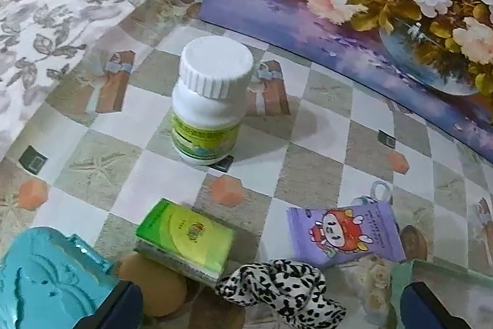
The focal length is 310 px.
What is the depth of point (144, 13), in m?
0.318
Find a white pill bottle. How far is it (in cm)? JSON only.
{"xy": [209, 97], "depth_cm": 19.4}
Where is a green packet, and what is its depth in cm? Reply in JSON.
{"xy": [175, 235], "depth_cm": 19.5}
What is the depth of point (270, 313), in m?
0.224
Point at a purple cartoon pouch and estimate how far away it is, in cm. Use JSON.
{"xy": [339, 235], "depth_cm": 24.7}
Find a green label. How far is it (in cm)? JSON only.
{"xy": [195, 143], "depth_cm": 23.0}
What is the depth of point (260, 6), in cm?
33.5
